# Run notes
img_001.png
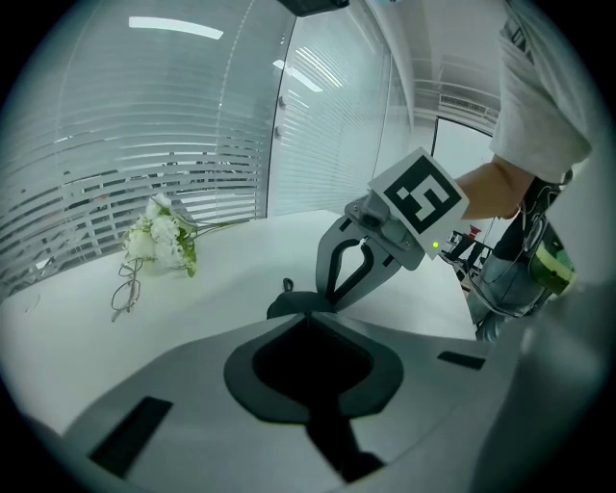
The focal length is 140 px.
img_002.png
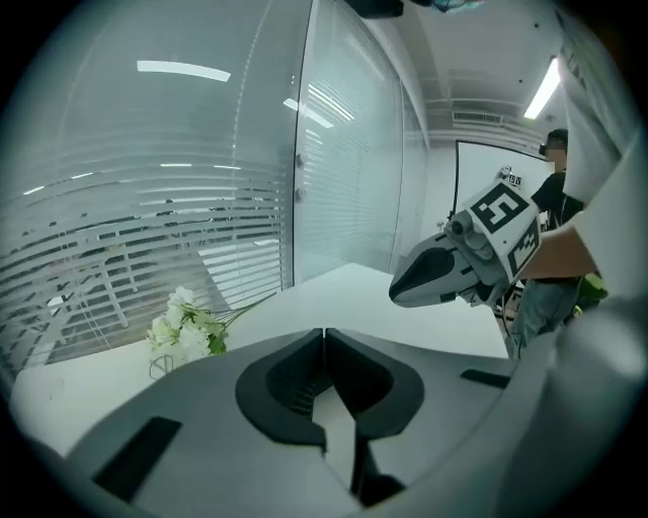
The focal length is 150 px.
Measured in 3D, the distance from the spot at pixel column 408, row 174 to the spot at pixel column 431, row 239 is 1544 mm.
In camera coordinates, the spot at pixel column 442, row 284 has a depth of 140 mm.
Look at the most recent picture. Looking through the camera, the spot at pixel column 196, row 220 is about 245 mm away.
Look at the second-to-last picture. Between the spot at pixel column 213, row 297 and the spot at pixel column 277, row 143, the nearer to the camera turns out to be the spot at pixel column 213, row 297.
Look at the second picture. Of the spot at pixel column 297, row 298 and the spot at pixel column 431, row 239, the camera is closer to the spot at pixel column 431, row 239.
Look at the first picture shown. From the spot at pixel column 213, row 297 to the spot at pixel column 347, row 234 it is 180 mm.
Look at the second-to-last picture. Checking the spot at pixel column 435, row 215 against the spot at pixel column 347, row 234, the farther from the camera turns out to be the spot at pixel column 347, row 234.
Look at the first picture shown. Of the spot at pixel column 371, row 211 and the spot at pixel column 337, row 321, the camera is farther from the spot at pixel column 371, row 211.
